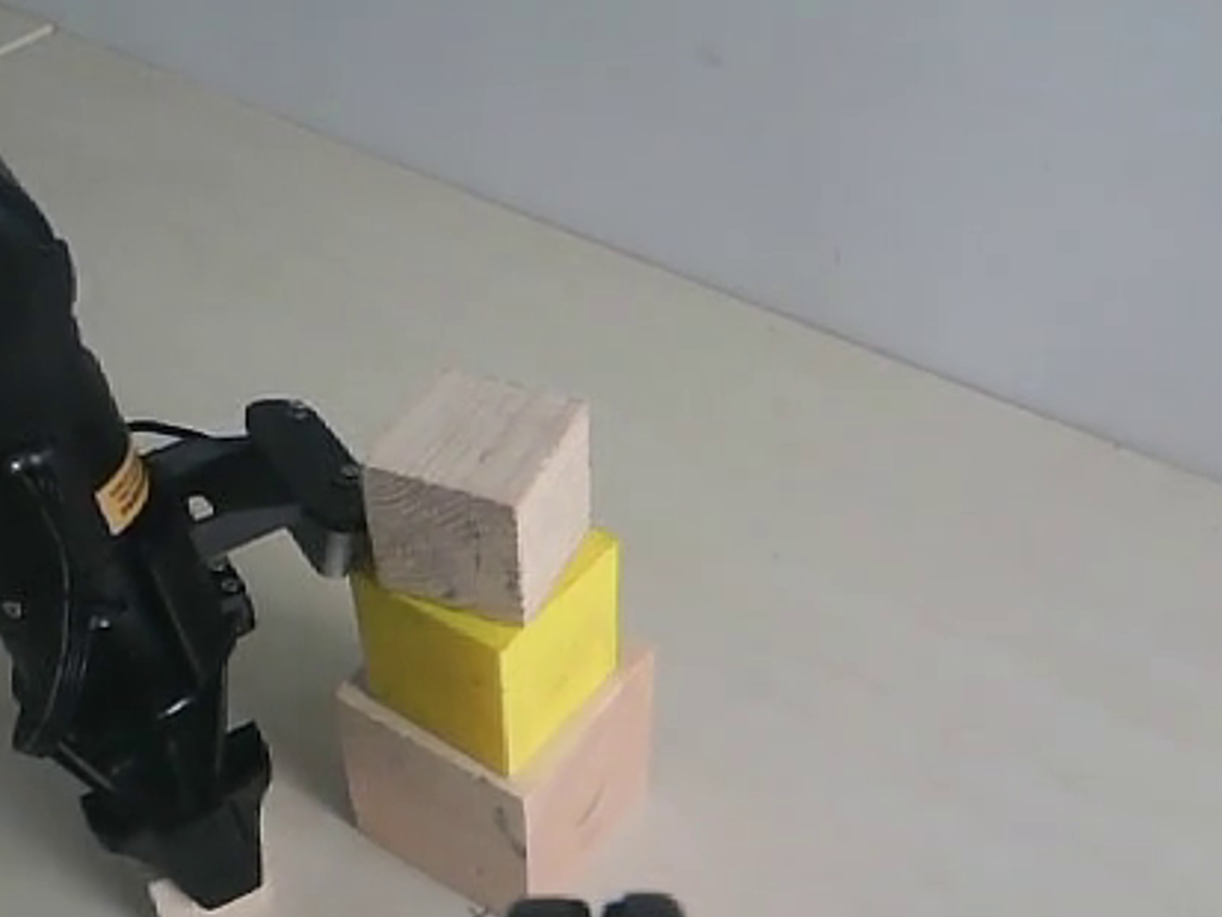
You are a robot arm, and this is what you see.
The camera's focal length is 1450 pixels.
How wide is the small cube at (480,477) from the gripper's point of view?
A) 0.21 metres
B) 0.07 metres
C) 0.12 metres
B)
